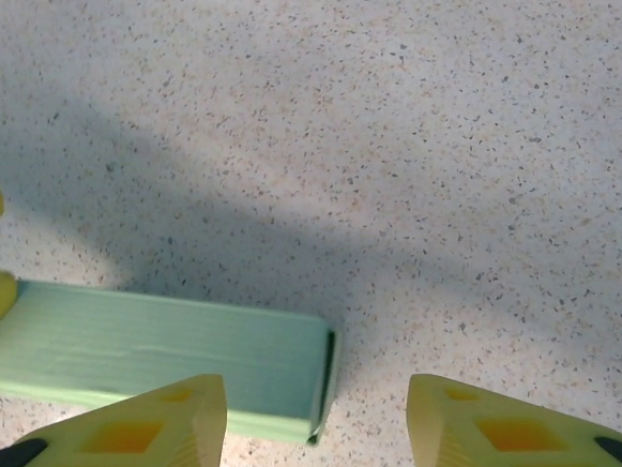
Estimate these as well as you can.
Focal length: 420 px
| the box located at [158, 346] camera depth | 6 inches |
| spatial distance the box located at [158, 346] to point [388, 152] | 7 inches |
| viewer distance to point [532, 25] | 11 inches |
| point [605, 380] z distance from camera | 9 inches |
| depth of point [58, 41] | 13 inches |
